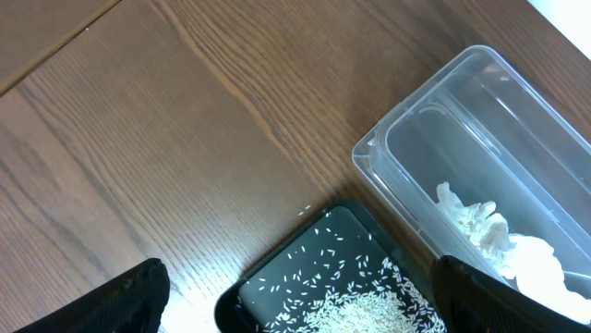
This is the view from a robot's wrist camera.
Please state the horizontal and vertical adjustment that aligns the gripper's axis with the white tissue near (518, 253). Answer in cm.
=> right 22.2 centimetres, down 13.6 centimetres
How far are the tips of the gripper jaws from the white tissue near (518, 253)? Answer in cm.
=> approx. 30.5 centimetres
